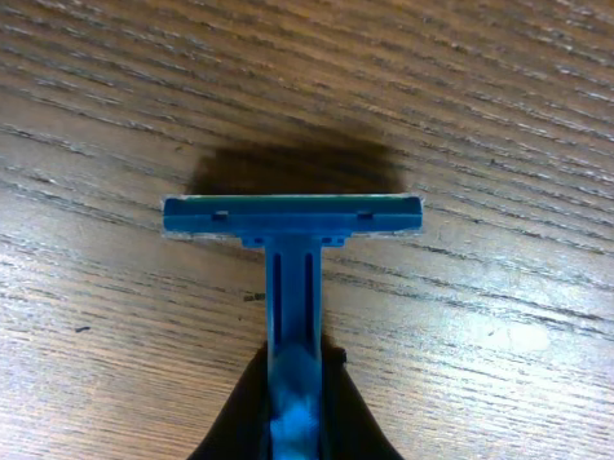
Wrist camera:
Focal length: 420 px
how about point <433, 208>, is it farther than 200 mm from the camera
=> no
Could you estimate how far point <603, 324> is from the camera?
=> Maybe 9.0 cm.
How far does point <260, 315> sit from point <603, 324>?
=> About 7.4 cm apart.
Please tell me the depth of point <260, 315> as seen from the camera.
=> Somewhere near 8.8 cm.
